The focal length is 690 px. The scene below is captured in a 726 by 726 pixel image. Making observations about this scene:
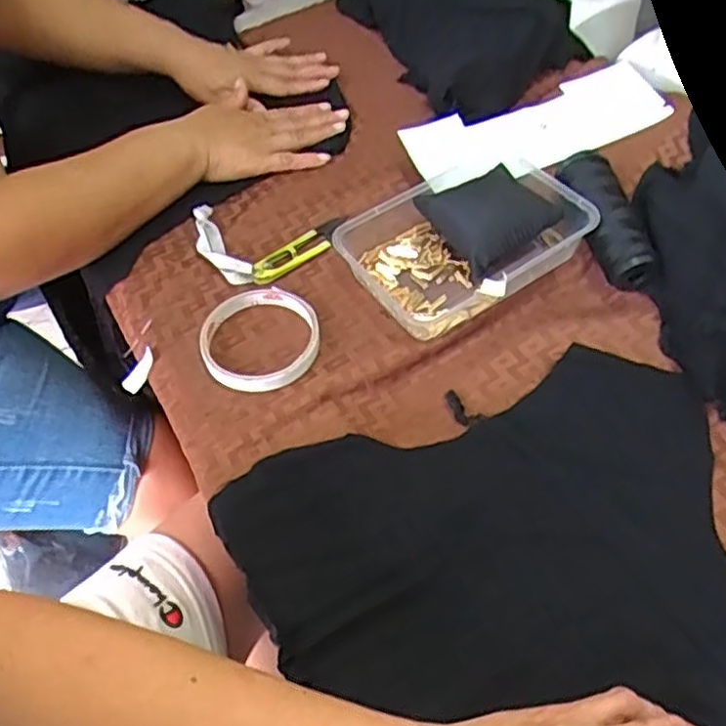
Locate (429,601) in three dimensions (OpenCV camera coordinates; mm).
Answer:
(38, 135, 391)

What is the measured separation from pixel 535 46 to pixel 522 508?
45.5cm

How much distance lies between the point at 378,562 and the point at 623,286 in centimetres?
26.6

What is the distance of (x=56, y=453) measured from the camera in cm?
65.1

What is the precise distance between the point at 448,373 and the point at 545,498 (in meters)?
0.114

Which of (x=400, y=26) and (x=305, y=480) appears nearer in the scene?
(x=305, y=480)

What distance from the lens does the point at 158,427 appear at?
718 mm

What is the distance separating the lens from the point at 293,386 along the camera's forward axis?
1.536ft

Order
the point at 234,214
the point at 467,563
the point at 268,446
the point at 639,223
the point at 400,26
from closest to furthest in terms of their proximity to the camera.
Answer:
the point at 467,563
the point at 268,446
the point at 639,223
the point at 234,214
the point at 400,26

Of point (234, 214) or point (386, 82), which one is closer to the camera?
point (234, 214)

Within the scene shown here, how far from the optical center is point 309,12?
2.569ft

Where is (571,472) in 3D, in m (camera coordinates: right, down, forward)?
(0.131, 0.069, 0.433)

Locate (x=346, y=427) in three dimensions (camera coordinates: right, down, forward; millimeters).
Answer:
(-11, 43, 456)

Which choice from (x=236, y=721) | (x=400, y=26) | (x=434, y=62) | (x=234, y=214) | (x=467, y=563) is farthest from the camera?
(x=400, y=26)

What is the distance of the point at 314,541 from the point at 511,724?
0.142 metres

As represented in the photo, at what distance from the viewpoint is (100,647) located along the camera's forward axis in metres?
0.301

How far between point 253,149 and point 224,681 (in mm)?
449

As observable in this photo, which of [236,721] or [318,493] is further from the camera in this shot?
[318,493]

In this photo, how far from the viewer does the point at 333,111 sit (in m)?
0.655

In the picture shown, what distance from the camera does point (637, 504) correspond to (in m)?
0.422

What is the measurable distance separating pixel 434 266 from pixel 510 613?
26.2cm

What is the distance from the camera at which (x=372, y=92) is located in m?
0.683

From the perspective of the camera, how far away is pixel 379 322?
50.1 cm
